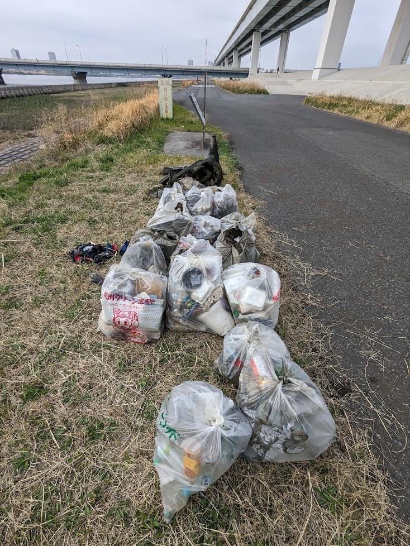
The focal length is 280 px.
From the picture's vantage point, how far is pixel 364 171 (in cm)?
497

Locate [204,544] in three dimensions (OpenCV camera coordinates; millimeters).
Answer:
(-3, 1068, 1094)

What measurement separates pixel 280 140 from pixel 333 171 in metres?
2.48

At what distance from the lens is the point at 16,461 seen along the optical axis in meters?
1.31

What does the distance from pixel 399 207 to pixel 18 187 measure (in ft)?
17.9

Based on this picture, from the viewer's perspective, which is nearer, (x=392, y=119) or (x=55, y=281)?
(x=55, y=281)

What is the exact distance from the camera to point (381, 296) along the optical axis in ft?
7.45

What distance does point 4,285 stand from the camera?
2.34 meters

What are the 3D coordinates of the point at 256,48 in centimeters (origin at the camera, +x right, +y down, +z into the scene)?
(728, -3196, 3966)

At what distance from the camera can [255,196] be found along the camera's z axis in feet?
13.3

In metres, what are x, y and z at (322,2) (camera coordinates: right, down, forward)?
(11.72, -27.09, 27.86)

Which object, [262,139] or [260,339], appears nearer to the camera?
[260,339]

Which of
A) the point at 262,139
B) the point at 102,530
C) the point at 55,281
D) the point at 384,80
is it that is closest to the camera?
the point at 102,530

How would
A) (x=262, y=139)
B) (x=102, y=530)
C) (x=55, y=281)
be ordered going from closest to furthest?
(x=102, y=530) < (x=55, y=281) < (x=262, y=139)

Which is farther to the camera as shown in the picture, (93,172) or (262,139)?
(262,139)

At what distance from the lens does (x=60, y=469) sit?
1.29 metres

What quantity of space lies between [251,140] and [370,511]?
23.5 ft

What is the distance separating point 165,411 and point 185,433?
0.16m

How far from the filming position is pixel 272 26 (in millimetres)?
38594

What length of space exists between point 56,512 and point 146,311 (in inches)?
39.0

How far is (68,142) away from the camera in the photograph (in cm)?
616

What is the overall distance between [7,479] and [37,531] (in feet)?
0.90

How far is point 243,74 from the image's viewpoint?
51750 mm
